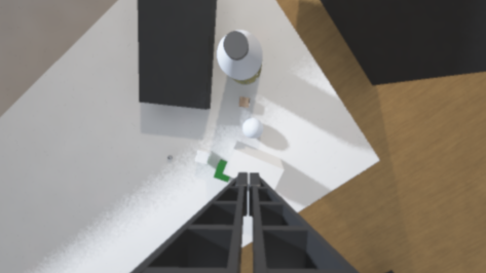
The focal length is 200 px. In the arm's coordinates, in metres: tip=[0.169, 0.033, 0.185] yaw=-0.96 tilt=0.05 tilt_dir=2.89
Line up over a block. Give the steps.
Block: pixel (254, 163)
Going straight down, the gripper lands at: (254, 130)
Error right in the image: about 0.001 m
Error up in the image: about -0.057 m
Image right, in the arm's axes = (cos(yaw), sin(yaw)) = (cos(-0.96), sin(-0.96)) = (0.574, -0.819)
Image up, in the arm's axes = (-sin(yaw), cos(yaw)) = (0.819, 0.574)
Move = error right * image right + error up * image up = 0.001 * (0.574, -0.819) + (-0.057) * (0.819, 0.574) = (-0.046, -0.034) m
New position = tip + move = (0.169, 0.033) + (-0.046, -0.034) = (0.123, -0.001) m
Distance to move = sqrt((-0.046)^2 + (-0.034)^2) = 0.057 m
Already lined up (within 0.02 m)? 0.057 >= 0.02, so no
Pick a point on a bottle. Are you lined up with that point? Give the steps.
Bottle: pixel (237, 51)
Going straight down, the gripper lands at: (254, 130)
Error right in the image: about -0.021 m
Error up in the image: about 0.115 m
Image right, in the arm's axes = (cos(yaw), sin(yaw)) = (cos(-0.96), sin(-0.96)) = (0.574, -0.819)
Image up, in the arm's axes = (-sin(yaw), cos(yaw)) = (0.819, 0.574)
Move = error right * image right + error up * image up = -0.021 * (0.574, -0.819) + 0.115 * (0.819, 0.574) = (0.082, 0.083) m
New position = tip + move = (0.169, 0.033) + (0.082, 0.083) = (0.251, 0.116) m
Distance to move = sqrt(0.082^2 + 0.083^2) = 0.117 m
Lined up (within 0.02 m)? 0.117 >= 0.02, so no
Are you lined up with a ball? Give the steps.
Ball: pixel (253, 128)
Going straight down, the gripper lands at: (254, 130)
Error right in the image: about -0.004 m
Error up in the image: about 0.004 m
Image right, in the arm's axes = (cos(yaw), sin(yaw)) = (cos(-0.96), sin(-0.96)) = (0.574, -0.819)
Image up, in the arm's axes = (-sin(yaw), cos(yaw)) = (0.819, 0.574)
Move = error right * image right + error up * image up = -0.004 * (0.574, -0.819) + 0.004 * (0.819, 0.574) = (0.001, 0.006) m
New position = tip + move = (0.169, 0.033) + (0.001, 0.006) = (0.170, 0.039) m
Distance to move = sqrt(0.001^2 + 0.006^2) = 0.006 m
Lined up (within 0.02 m)? 0.006 < 0.02, so yes
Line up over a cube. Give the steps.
Cube: pixel (244, 102)
Going straight down, the gripper lands at: (254, 130)
Error right in the image: about -0.024 m
Error up in the image: about 0.055 m
Image right, in the arm's axes = (cos(yaw), sin(yaw)) = (cos(-0.96), sin(-0.96)) = (0.574, -0.819)
Image up, in the arm's axes = (-sin(yaw), cos(yaw)) = (0.819, 0.574)
Move = error right * image right + error up * image up = -0.024 * (0.574, -0.819) + 0.055 * (0.819, 0.574) = (0.031, 0.051) m
New position = tip + move = (0.169, 0.033) + (0.031, 0.051) = (0.200, 0.084) m
Distance to move = sqrt(0.031^2 + 0.051^2) = 0.060 m
Already lined up (within 0.02 m)? 0.060 >= 0.02, so no
